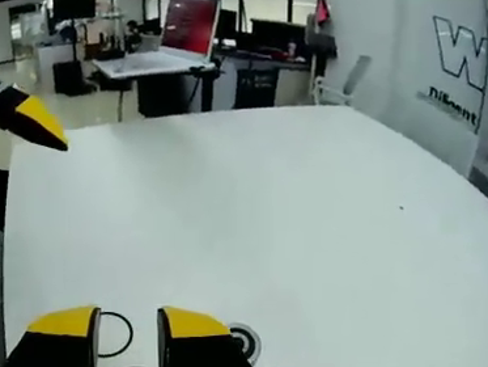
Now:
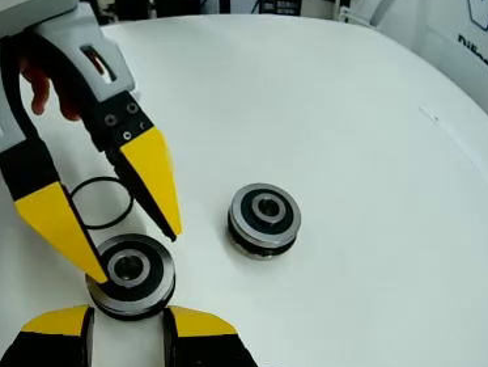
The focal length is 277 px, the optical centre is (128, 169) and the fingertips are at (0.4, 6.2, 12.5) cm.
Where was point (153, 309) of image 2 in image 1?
out of view
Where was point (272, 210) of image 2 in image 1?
[240, 344]
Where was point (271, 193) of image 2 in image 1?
[239, 329]
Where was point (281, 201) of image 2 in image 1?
[246, 337]
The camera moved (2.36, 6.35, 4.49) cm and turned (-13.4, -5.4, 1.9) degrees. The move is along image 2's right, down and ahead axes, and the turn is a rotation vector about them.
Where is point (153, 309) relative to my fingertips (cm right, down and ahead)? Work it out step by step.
Same point in image 1: out of view, so can't triangulate
Depth: about 11.1 cm
Right of the camera: about 1.1 cm
Down from the camera: about 6.1 cm
Offset = (right, down, depth) - fingertips = (1.1, 6.1, 11.1) - (0.4, 6.2, 12.5) = (0.7, -0.1, -1.4) cm
Between the fingers? yes
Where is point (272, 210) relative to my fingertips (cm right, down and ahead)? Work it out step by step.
Same point in image 1: (240, 344)
Lens distortion: too large to triangulate
Depth: about 13.6 cm
Right of the camera: about 7.9 cm
Down from the camera: about 2.2 cm
Offset = (right, down, depth) - fingertips = (7.9, 2.2, 13.6) - (0.4, 6.2, 12.5) = (7.5, -4.0, 1.1) cm
Between the fingers? no
